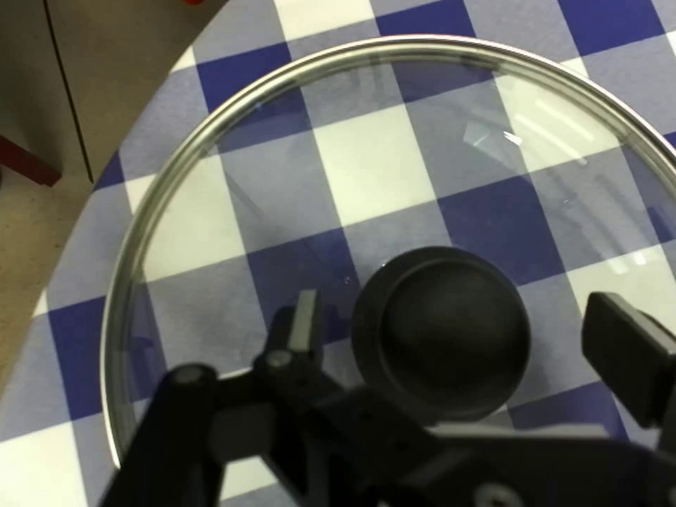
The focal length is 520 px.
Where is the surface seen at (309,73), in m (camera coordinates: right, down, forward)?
(-0.012, -0.076, 0.219)

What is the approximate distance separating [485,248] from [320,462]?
13.5 centimetres

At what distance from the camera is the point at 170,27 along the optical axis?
974 millimetres

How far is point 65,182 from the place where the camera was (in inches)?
36.86

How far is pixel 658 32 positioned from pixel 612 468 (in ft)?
0.702

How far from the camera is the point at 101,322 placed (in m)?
0.210

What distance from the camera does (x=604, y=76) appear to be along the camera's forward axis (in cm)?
22.2

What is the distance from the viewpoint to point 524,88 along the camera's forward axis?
0.721ft

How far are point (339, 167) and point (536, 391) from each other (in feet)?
0.394

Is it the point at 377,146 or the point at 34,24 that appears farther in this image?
the point at 34,24

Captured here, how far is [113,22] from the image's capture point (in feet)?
3.211

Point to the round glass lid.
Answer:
[390,189]

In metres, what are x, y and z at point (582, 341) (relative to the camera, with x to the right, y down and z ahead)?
(0.077, 0.027, 0.159)

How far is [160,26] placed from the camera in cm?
97.4

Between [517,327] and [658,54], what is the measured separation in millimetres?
155

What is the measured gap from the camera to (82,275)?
21.3 cm

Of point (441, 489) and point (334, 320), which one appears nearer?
point (441, 489)

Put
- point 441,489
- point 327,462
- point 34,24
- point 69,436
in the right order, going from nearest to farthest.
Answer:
point 441,489
point 327,462
point 69,436
point 34,24
